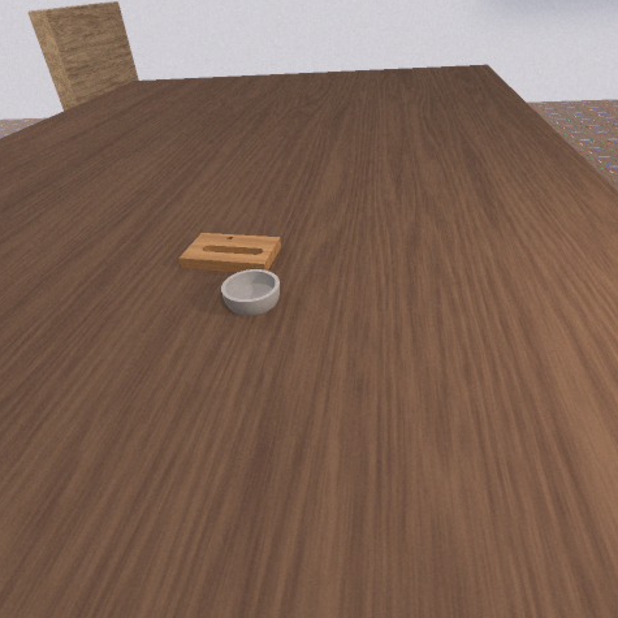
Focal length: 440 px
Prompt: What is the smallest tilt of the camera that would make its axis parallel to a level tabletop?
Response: ~37 deg

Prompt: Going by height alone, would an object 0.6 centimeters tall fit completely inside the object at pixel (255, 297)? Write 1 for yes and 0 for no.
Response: 1

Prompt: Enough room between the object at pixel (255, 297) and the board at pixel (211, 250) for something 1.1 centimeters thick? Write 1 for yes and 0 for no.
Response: 1

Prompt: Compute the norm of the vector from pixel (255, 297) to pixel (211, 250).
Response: ~10.2 centimeters

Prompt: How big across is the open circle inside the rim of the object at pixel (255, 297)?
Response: ~4.4 centimeters

